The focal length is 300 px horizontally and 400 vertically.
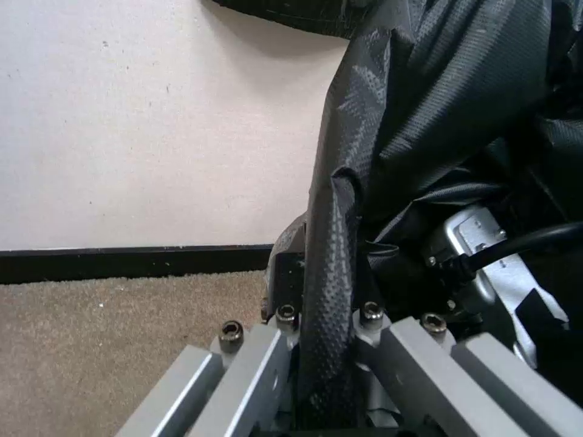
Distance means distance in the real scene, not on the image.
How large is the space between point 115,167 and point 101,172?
23 mm

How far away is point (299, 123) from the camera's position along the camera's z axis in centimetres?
51.4

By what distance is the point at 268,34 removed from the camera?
0.432m

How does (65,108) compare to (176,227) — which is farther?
(176,227)

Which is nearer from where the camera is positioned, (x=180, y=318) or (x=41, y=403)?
(x=41, y=403)

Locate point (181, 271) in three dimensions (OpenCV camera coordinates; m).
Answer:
(-0.223, 0.073, 0.598)

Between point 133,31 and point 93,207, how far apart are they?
0.771 ft

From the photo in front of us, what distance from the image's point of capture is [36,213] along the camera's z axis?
472mm

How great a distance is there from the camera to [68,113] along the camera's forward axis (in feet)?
1.361

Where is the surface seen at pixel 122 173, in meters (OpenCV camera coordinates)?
(-0.274, -0.061, 0.478)

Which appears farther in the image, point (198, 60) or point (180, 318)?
point (180, 318)

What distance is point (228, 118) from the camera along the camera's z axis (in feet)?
1.568

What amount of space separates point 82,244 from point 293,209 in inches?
15.27

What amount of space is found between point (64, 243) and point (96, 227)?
0.197ft

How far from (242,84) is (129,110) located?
0.168m

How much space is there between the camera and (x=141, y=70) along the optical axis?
41.2cm

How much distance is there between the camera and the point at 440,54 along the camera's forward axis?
0.398ft

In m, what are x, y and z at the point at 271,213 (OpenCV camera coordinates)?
(-0.039, -0.015, 0.597)

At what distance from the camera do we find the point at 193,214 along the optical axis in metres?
0.552

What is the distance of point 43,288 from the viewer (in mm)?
519

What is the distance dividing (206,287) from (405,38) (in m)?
0.551
